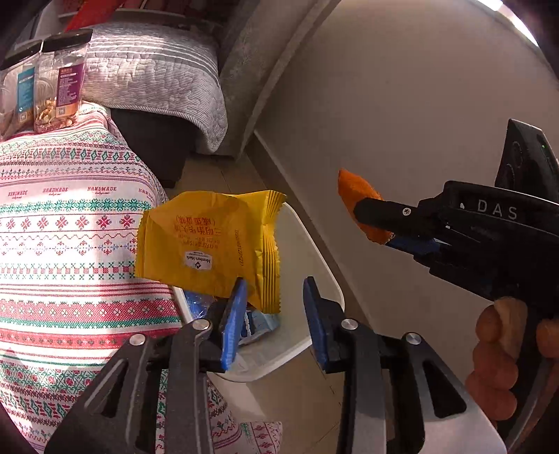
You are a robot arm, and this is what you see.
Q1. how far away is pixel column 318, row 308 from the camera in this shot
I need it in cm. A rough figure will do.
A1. 9 cm

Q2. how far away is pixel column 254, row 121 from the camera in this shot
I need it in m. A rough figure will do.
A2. 0.61 m

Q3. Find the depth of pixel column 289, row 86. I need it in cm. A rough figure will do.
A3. 66 cm

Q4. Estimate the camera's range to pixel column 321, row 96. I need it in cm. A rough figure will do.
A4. 58 cm

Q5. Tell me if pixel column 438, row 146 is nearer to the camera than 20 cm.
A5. no

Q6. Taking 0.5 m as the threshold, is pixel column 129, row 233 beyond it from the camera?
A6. no

